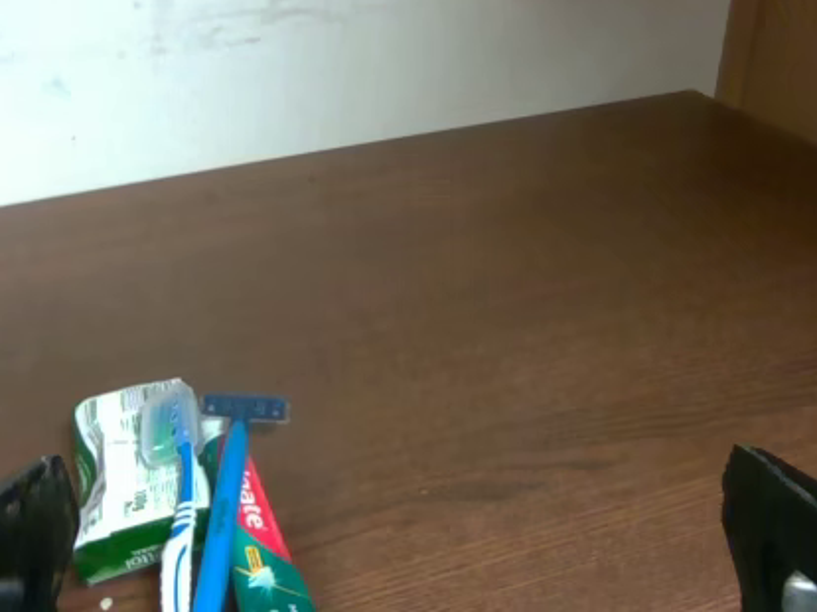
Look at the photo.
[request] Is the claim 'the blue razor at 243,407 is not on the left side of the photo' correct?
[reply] No.
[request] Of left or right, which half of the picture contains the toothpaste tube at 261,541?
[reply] Left.
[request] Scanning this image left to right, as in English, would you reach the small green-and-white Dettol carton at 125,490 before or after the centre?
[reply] Before.
